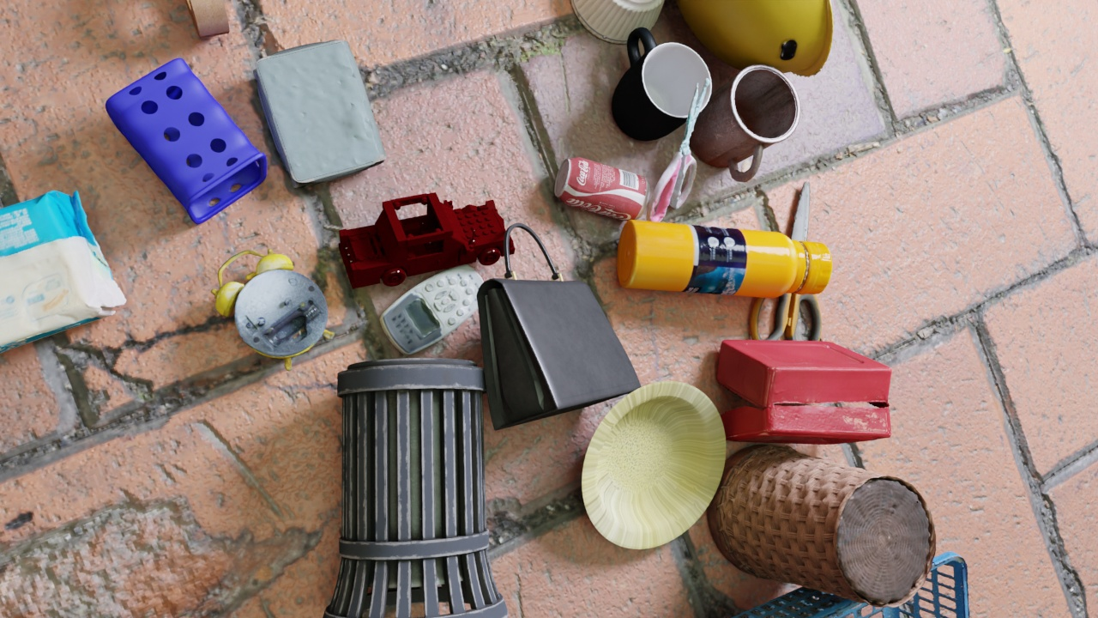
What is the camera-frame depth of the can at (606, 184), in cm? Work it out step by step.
Edge pixels: (556, 176), (645, 202)
Real size parallel to the image plane ~ 10.3 cm
Size in pixels = sqrt((645 - 556)**2 + (202 - 176)**2) = 93 px
Focal length ~ 790 px
Distance = focal length * real size / size in pixels = 790 * 10.3 / 93 = 87.5 cm
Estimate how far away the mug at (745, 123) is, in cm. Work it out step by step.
Edge pixels: (783, 74), (704, 163)
Real size parallel to the image plane ~ 13.8 cm
Size in pixels = sqrt((783 - 704)**2 + (163 - 74)**2) = 119 px
Distance = focal length * real size / size in pixels = 790 * 13.8 / 119 = 91.6 cm
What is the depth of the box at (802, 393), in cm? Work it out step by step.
Edge pixels: (716, 377), (891, 380)
Real size parallel to the image plane ~ 19.6 cm
Size in pixels = sqrt((891 - 716)**2 + (380 - 377)**2) = 175 px
Distance = focal length * real size / size in pixels = 790 * 19.6 / 175 = 88.5 cm
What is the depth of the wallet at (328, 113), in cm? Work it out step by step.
Edge pixels: (298, 46), (339, 177)
Real size parallel to the image plane ~ 13.7 cm
Size in pixels = sqrt((339 - 298)**2 + (177 - 46)**2) = 137 px
Distance = focal length * real size / size in pixels = 790 * 13.7 / 137 = 79.0 cm
